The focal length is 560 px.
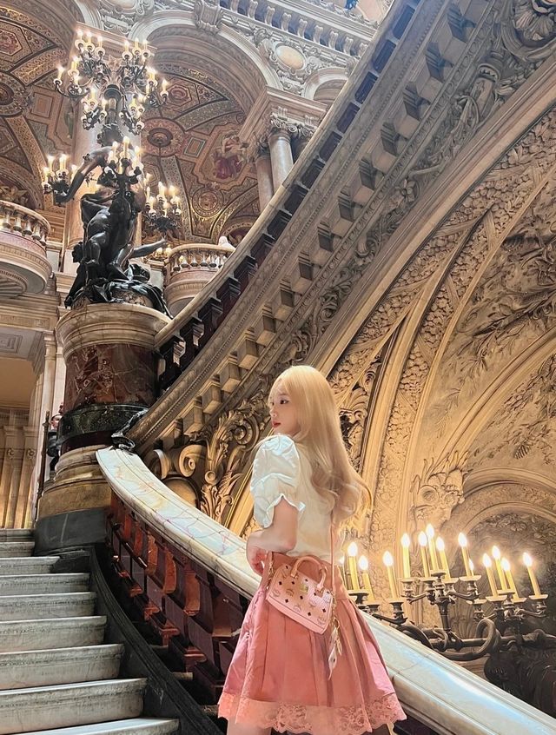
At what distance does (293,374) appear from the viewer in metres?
1.39

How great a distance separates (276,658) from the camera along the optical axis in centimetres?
115

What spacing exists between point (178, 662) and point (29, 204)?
15.5 meters

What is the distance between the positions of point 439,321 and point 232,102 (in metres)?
12.2

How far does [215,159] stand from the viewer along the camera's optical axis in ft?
51.5

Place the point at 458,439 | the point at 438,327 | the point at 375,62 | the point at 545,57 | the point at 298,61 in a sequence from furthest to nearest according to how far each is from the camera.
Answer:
the point at 298,61
the point at 458,439
the point at 438,327
the point at 375,62
the point at 545,57

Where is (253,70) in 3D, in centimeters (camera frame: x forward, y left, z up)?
(1123, 50, 597)

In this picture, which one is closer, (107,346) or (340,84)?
(107,346)

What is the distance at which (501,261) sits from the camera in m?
3.56

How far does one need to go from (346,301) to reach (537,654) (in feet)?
14.2

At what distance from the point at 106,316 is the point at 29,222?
22.8 ft

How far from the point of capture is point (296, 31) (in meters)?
12.3

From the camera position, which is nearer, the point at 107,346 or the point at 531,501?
the point at 107,346

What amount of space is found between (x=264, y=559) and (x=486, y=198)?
244 cm

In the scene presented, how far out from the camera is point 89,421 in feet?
13.2

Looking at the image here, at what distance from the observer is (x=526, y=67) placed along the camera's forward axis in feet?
8.11

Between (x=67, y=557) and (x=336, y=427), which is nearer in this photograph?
(x=336, y=427)

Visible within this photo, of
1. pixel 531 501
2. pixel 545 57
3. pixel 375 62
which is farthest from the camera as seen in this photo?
pixel 531 501

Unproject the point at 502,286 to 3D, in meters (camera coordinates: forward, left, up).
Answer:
(3.72, -1.50, 0.54)

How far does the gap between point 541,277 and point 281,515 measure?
314 centimetres

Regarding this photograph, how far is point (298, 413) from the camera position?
4.48ft

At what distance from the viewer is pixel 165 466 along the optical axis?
366cm

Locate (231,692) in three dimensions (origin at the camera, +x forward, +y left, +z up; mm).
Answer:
(1206, 100, -703)
